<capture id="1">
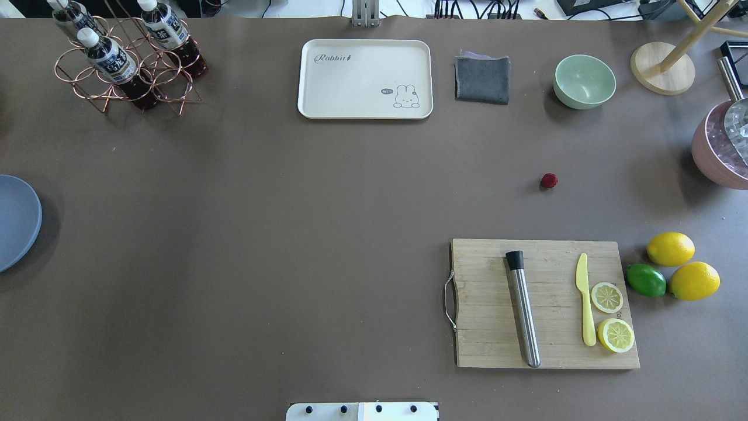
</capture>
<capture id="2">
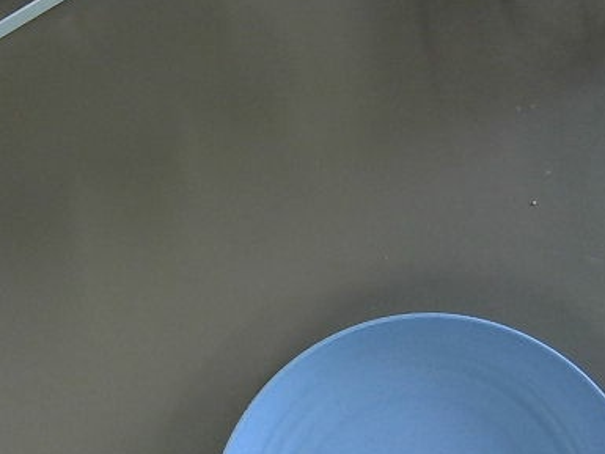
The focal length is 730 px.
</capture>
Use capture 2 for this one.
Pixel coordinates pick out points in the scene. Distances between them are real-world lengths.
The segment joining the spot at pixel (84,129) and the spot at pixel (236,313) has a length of 5.2 inches.
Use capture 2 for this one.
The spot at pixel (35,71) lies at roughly 15.7 inches from the camera.
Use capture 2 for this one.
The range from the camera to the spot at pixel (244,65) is 16.0 inches.
